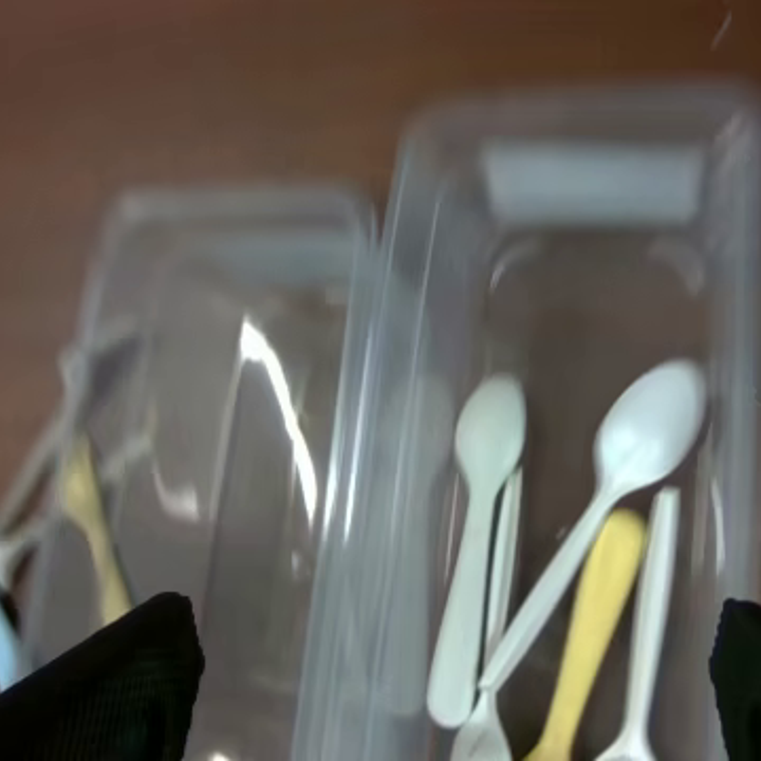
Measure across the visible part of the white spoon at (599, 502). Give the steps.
True size ≈ 17.2 cm
Edges: (480, 683), (692, 364)
Size in the image = √((692 − 480)² + (683 − 364)²) = 383 px
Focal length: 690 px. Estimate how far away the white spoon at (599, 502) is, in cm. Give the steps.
Distance from the camera = focal length × true size / size in the image = 690 × 17.2 / 383 = 31.0 cm
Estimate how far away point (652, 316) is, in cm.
32.6
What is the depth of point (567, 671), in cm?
30.0
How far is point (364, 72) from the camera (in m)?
0.406
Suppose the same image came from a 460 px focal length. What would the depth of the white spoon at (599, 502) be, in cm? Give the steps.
Distance from the camera = focal length × true size / size in the image = 460 × 17.2 / 383 = 20.7 cm
